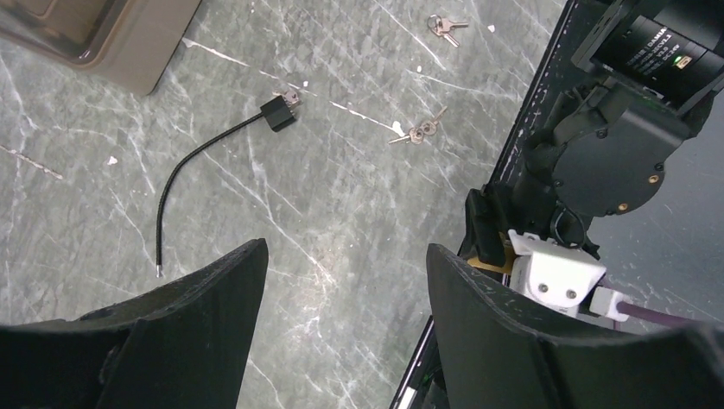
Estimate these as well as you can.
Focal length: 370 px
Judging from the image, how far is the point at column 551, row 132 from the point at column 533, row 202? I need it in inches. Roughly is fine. ~2 inches
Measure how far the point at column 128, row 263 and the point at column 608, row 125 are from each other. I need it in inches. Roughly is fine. ~20 inches
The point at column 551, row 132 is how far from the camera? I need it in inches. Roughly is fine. ~11 inches
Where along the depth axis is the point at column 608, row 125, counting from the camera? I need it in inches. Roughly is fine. ~8 inches
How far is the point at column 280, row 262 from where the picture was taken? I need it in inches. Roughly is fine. ~17 inches
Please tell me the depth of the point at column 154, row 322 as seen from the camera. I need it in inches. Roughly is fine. ~3 inches
